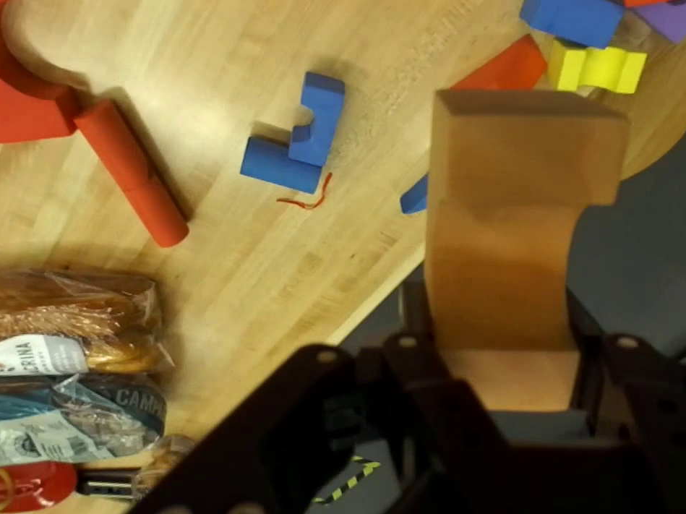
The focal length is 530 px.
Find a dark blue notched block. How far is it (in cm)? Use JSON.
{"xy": [324, 89], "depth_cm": 47.9}
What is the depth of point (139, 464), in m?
0.900
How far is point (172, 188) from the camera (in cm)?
56.3
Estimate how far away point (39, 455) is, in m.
0.689
